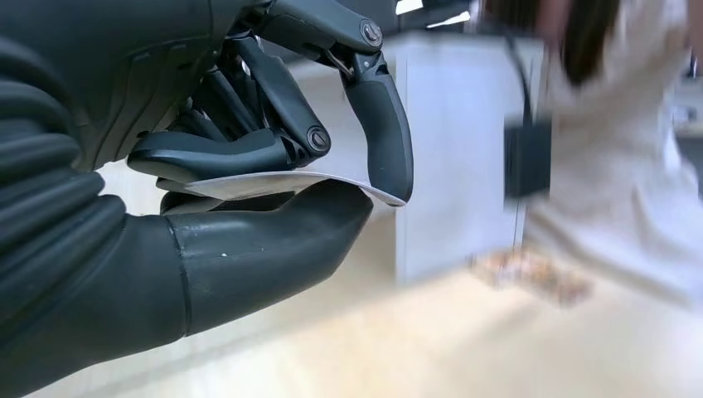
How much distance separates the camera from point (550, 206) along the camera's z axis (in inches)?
21.66

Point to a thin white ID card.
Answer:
(273, 182)
